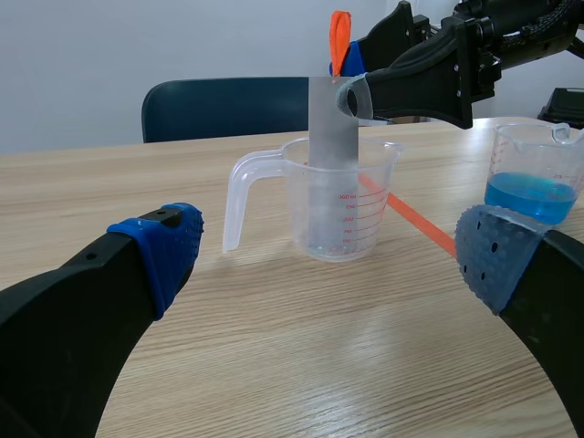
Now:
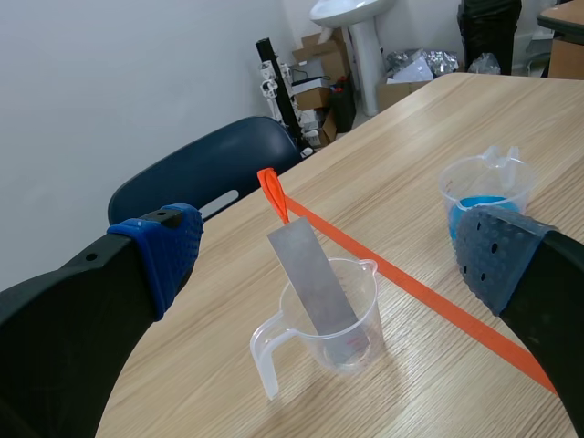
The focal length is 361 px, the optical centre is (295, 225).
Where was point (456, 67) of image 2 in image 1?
hidden
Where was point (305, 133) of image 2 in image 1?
hidden
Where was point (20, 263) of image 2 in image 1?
[46, 128]
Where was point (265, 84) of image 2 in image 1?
hidden
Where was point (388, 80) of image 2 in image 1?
hidden
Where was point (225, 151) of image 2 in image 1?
[281, 98]
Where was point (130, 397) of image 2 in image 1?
[79, 214]
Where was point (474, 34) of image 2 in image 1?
hidden
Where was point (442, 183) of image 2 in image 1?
[499, 131]
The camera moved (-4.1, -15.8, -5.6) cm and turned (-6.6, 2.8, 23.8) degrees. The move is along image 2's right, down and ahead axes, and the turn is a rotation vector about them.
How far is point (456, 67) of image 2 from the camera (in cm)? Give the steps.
Same point in image 1: hidden, so can't triangulate
Depth by eye: about 212.2 cm
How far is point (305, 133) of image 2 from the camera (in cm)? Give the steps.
Same point in image 1: hidden, so can't triangulate
Depth by eye: about 227.7 cm
